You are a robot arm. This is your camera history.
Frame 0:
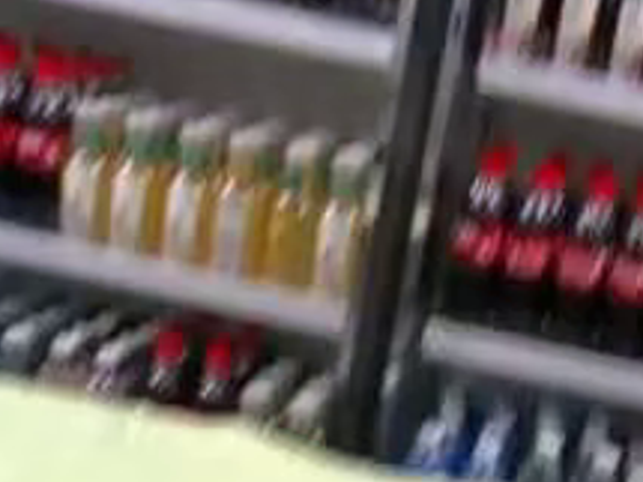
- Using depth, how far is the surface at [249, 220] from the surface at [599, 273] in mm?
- 399 mm
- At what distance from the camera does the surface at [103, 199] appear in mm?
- 1223 mm
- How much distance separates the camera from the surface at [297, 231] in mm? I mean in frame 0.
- 1155 mm
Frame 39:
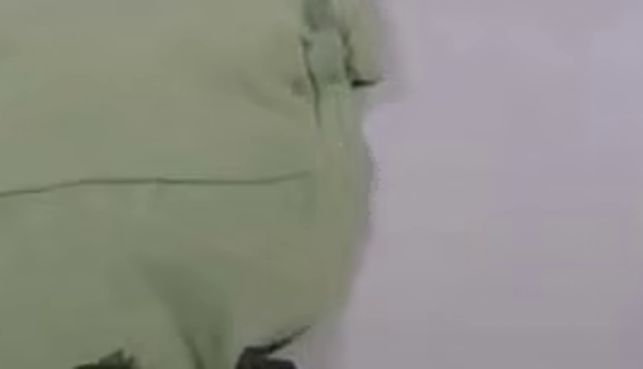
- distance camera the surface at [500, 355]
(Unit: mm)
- 239 mm
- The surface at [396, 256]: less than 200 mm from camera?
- no
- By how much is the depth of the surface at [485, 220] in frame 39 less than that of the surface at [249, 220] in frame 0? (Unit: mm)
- 866 mm
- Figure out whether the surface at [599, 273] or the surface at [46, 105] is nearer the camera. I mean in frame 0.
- the surface at [599, 273]
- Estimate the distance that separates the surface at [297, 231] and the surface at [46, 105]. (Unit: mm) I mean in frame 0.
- 360 mm
